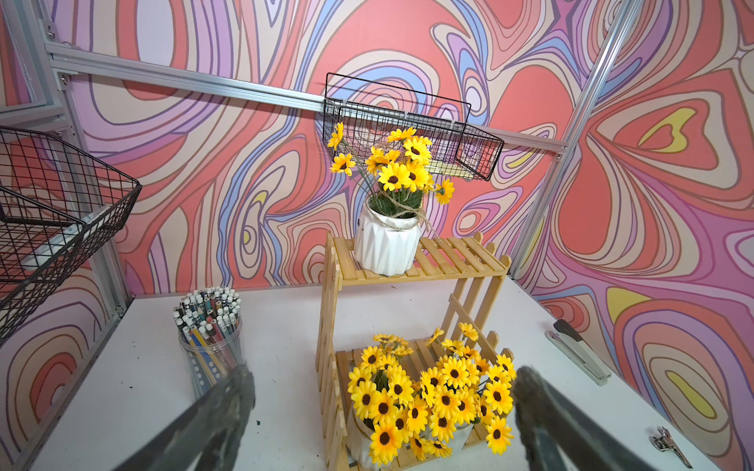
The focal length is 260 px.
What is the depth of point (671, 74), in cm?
62.7
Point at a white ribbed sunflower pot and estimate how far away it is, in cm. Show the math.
Location: (386, 244)
Opposite edges: (356, 234), (416, 251)
Apparent size = sqrt((416 - 356)**2 + (251 - 234)**2) = 62 px
True size ~ 8.5 cm
Depth = focal length * true size / apparent size = 260 * 8.5 / 62 = 35.6 cm
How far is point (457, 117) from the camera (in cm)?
71.5
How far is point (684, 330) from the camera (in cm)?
60.3
